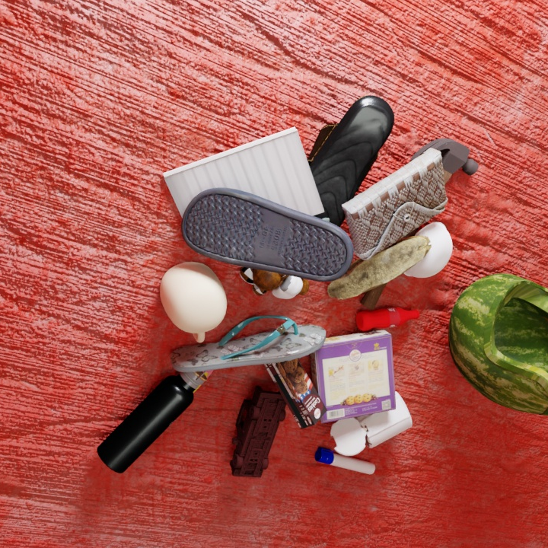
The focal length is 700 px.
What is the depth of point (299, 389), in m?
1.187
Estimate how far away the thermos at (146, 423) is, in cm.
115.9
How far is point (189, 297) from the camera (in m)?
1.042
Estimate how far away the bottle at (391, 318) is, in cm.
126.7
